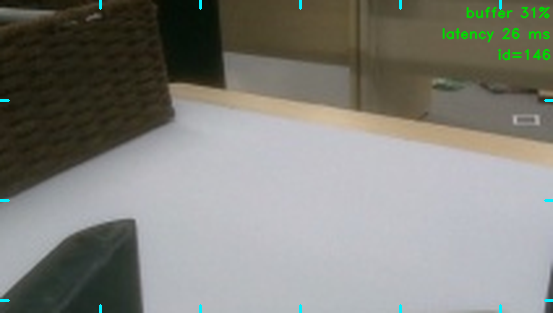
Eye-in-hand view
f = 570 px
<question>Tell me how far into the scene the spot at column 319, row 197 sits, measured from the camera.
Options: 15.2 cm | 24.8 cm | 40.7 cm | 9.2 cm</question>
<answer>40.7 cm</answer>
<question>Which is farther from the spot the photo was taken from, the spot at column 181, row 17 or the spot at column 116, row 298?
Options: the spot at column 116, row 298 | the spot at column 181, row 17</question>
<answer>the spot at column 181, row 17</answer>
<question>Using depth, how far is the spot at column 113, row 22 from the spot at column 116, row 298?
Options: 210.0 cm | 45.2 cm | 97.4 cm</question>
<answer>45.2 cm</answer>
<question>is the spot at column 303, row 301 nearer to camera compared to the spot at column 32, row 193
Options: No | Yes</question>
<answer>Yes</answer>
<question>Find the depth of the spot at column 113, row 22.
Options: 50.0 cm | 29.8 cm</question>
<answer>50.0 cm</answer>
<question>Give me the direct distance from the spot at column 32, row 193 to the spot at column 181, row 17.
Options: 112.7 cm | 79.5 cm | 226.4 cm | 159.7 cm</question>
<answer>79.5 cm</answer>
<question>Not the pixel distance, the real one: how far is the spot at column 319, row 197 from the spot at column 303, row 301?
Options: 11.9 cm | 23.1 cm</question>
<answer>11.9 cm</answer>
